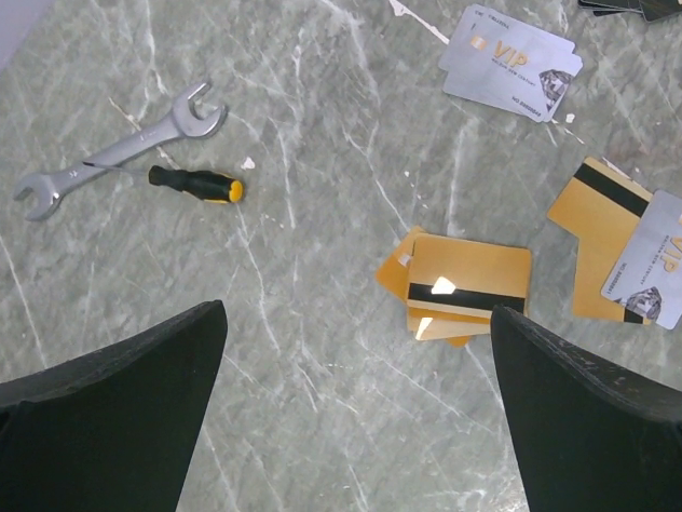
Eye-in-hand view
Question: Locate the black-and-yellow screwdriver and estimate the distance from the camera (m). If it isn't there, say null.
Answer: [194, 184], 0.391 meters

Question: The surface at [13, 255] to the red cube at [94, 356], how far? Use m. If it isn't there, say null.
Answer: null

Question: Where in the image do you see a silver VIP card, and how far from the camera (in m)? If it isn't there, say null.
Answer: [665, 257], 0.310 meters

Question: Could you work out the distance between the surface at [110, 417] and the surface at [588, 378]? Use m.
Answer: 0.090

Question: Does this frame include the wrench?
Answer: yes

